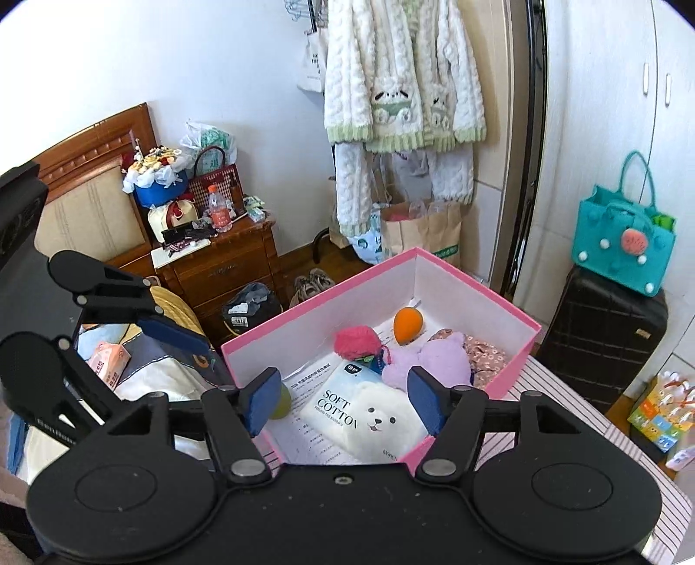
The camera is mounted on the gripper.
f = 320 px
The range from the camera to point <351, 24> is 24.9 in.
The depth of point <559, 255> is 36.4 in.
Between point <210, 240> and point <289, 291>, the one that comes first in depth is point <210, 240>.
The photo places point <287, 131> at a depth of 52.1 in.
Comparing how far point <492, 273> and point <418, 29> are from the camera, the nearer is point <418, 29>.
